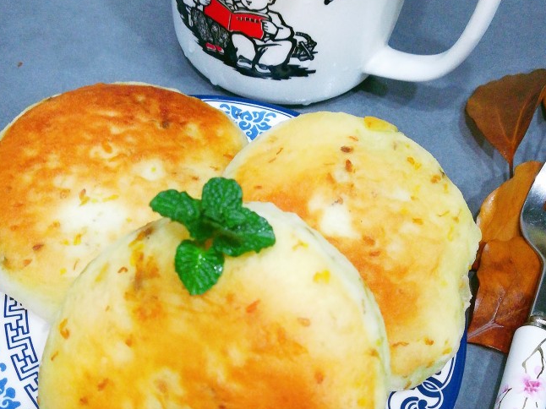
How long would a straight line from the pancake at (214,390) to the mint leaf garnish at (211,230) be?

about 4 cm

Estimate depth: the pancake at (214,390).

about 25 cm

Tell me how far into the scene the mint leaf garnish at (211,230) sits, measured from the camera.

about 24 cm

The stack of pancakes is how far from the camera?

about 25 cm

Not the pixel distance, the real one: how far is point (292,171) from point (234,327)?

about 7 cm

